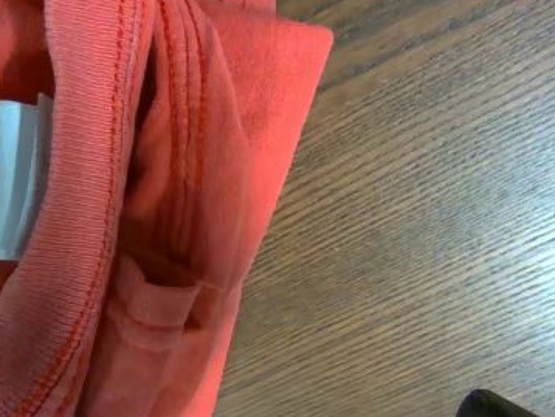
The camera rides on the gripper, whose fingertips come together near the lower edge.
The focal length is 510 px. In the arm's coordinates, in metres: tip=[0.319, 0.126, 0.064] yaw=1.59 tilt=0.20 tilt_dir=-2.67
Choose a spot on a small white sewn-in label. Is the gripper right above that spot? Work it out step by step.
Small white sewn-in label: pixel (14, 123)
Spot straight below the gripper: (242, 279)
Offset right in the image ~ -0.046 m
Offset up in the image ~ 0.053 m
Image right, in the arm's axes = (cos(yaw), sin(yaw)) = (cos(1.59), sin(1.59)) = (-0.019, 1.000)
Image up, in the arm's axes = (-sin(yaw), cos(yaw)) = (-1.000, -0.019)
Move = offset right * image right + offset up * image up = -0.046 * (-0.019, 1.000) + 0.053 * (-1.000, -0.019) = (-0.052, -0.047) m
Goal = tip + move = (0.319, 0.126) + (-0.052, -0.047) = (0.267, 0.079) m
Length of the move = sqrt((-0.052)**2 + (-0.047)**2) = 0.070 m
Lined up (within 0.02 m)? 0.070 >= 0.02, so no
